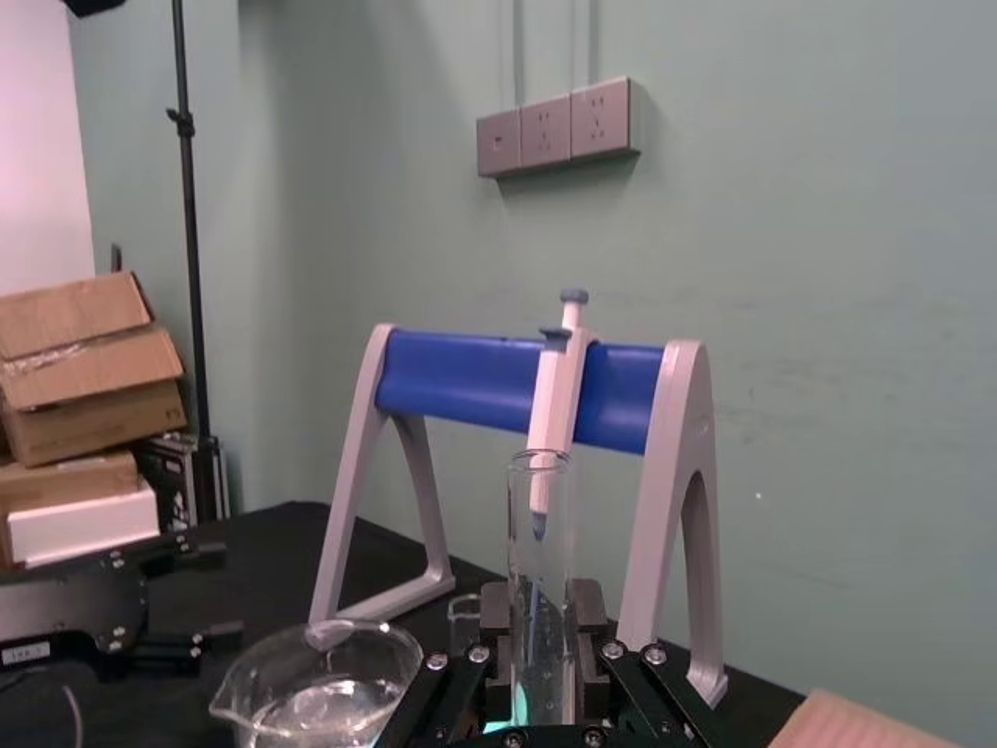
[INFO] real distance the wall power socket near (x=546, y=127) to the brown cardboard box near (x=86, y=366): 56 in
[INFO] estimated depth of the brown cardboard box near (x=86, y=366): 63 in
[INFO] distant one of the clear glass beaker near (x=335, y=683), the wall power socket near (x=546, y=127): the wall power socket
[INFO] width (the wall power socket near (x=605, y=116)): 4 in
